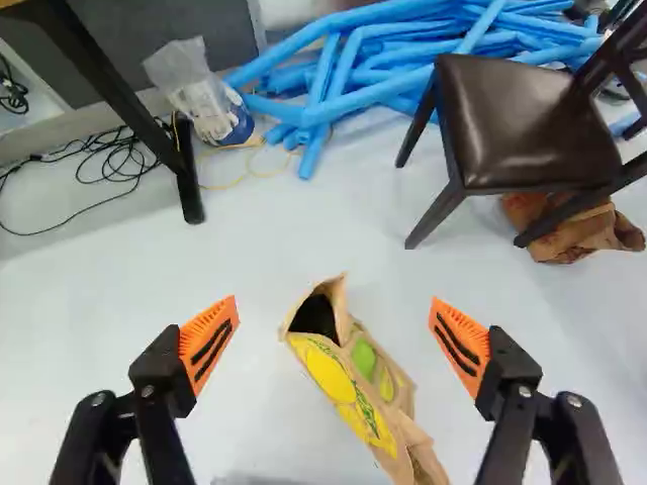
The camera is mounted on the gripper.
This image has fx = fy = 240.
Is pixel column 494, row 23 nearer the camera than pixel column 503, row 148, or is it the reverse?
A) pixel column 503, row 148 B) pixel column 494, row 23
A
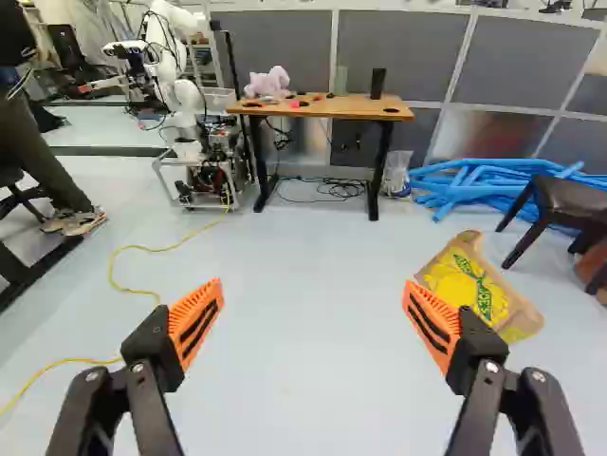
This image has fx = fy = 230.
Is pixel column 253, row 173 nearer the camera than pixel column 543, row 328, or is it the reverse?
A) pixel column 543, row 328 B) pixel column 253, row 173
A
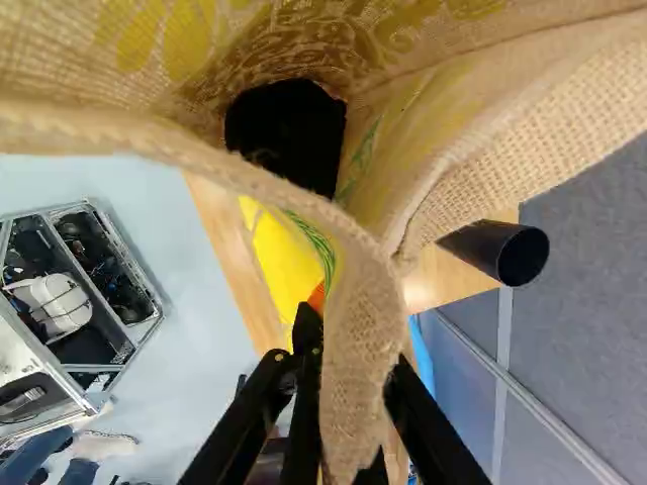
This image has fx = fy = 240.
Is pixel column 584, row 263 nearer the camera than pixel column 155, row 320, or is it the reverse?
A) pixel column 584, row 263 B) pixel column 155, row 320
A
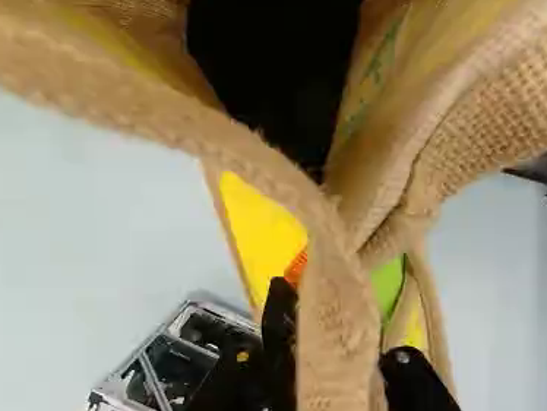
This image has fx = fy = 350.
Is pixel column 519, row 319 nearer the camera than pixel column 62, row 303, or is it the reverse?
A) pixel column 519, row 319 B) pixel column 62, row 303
A
